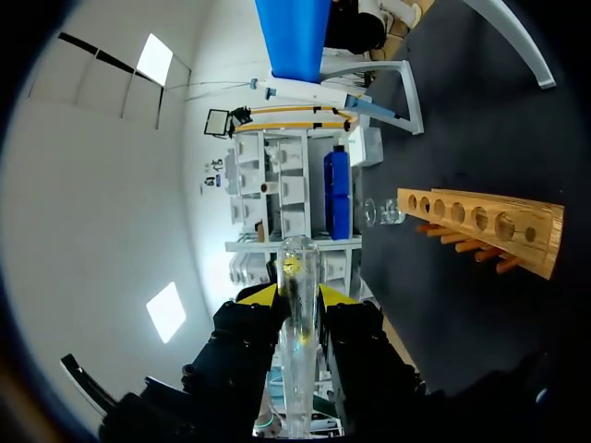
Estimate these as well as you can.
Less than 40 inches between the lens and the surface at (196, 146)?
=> Nope.
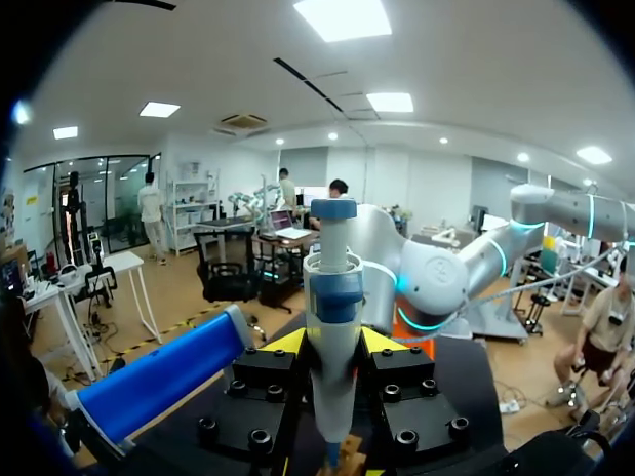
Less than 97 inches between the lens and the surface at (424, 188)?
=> Nope.
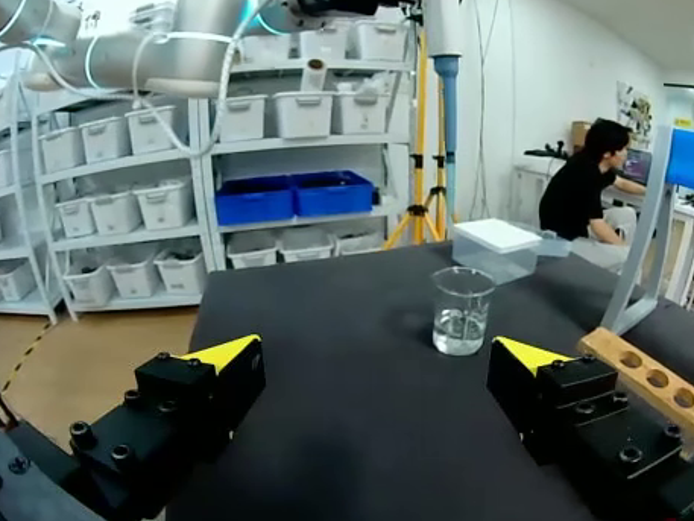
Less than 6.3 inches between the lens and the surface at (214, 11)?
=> Nope.
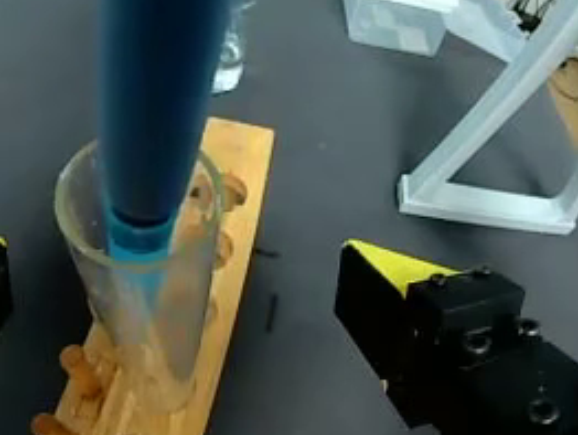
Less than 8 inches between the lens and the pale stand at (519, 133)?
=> Nope.
